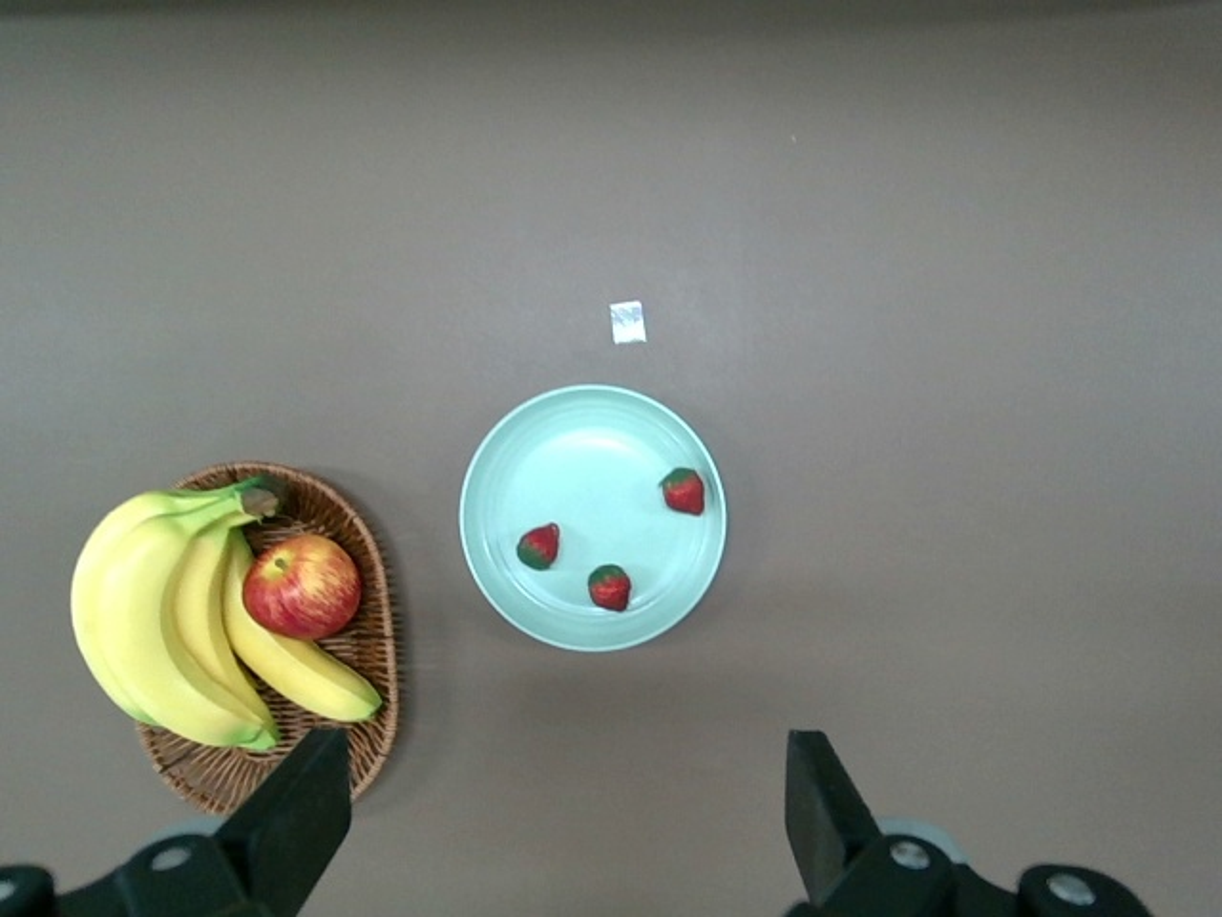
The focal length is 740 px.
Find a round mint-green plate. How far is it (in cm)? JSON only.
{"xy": [579, 459], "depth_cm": 56.9}
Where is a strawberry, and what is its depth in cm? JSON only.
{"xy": [608, 581], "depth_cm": 54.9}
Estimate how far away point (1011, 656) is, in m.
0.56
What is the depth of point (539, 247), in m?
0.57
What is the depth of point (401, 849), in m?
0.59
